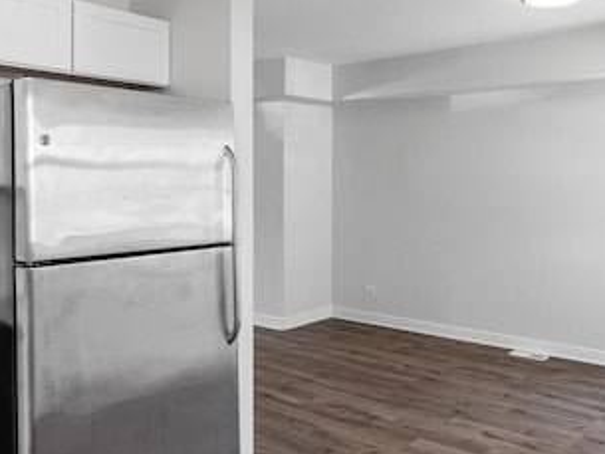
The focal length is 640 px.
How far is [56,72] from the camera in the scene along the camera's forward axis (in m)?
2.70

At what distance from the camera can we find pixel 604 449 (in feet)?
10.9

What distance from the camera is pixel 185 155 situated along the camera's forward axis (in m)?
2.43

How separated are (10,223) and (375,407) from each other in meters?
2.62

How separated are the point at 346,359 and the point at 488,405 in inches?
52.7

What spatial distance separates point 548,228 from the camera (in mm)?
4999

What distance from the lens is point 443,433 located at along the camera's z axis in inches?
141

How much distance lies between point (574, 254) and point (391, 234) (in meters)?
1.73

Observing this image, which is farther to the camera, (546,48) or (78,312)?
(546,48)

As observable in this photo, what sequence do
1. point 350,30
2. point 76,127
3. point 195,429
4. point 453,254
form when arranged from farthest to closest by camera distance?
point 453,254 → point 350,30 → point 195,429 → point 76,127

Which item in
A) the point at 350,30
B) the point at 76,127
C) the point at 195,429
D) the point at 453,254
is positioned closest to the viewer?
the point at 76,127

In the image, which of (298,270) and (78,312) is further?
(298,270)

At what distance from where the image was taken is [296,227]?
6.12 metres

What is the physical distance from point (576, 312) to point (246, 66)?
345 cm

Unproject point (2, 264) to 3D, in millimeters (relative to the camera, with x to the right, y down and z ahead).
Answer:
(-957, 116, 2143)

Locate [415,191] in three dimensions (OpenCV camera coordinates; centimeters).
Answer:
(105, -33, 585)

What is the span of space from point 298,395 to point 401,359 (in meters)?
1.10

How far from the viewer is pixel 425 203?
19.0 feet

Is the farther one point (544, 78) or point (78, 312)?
point (544, 78)

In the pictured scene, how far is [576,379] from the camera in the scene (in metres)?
4.44

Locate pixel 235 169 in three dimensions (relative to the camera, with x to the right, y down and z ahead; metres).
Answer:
(-0.27, -0.24, 2.62)

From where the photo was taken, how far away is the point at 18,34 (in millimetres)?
2523

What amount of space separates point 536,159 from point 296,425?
2.84 meters
